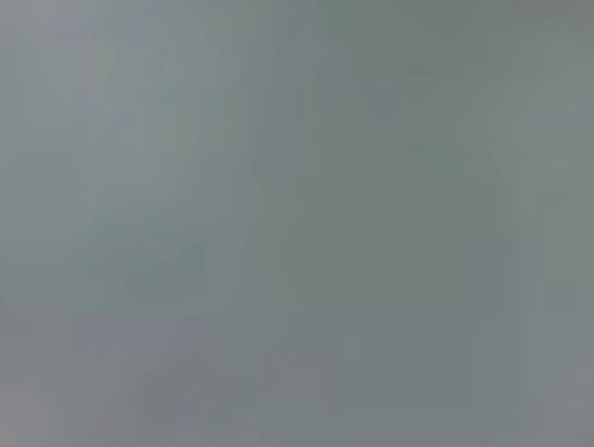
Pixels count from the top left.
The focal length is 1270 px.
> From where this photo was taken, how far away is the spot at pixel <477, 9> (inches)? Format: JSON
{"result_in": 12.1}
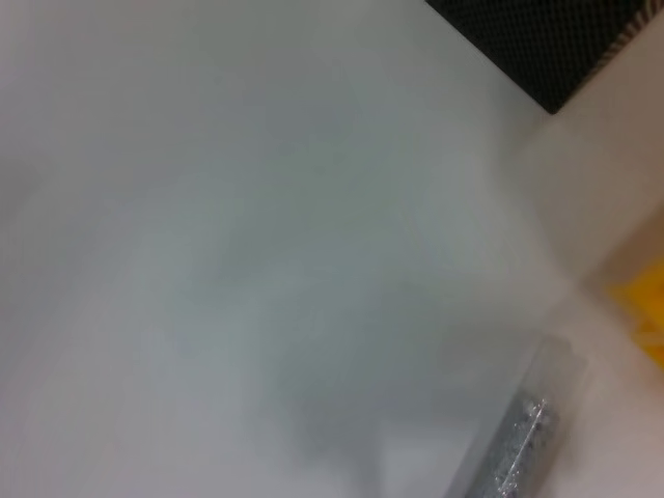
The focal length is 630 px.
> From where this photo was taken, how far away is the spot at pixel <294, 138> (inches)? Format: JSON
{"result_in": 8.7}
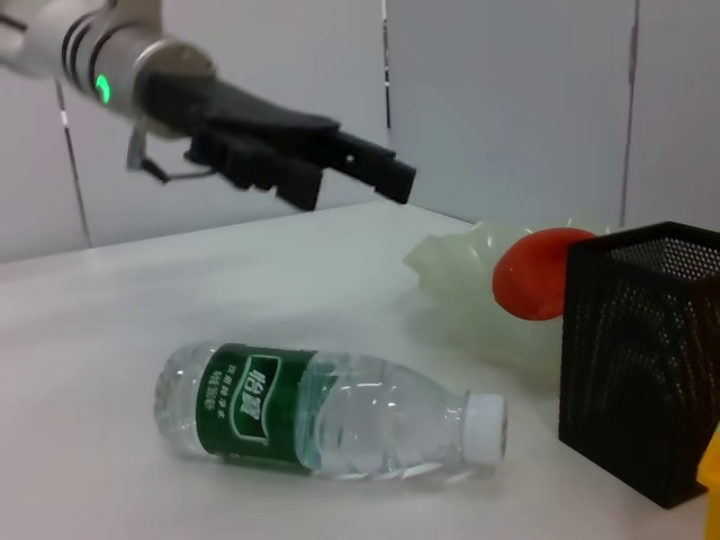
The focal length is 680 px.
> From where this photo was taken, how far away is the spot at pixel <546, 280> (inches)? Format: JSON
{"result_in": 19.0}
